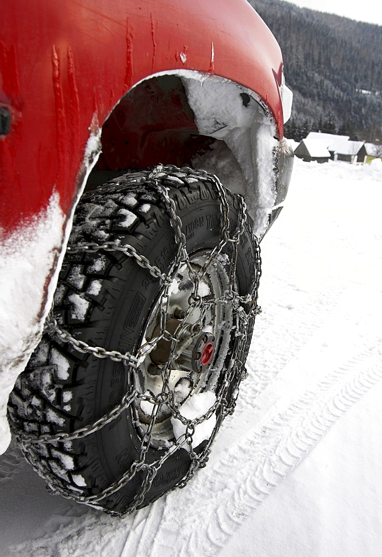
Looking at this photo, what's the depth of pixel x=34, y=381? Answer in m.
1.20 m
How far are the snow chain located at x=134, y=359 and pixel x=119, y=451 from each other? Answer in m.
0.20 m
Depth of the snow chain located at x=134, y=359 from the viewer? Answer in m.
1.25 m
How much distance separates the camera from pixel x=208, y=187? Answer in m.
1.43 m
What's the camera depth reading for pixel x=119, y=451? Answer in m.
1.30 m
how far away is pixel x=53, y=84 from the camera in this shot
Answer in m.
1.02 m
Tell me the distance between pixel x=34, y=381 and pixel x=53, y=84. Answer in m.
0.53 m
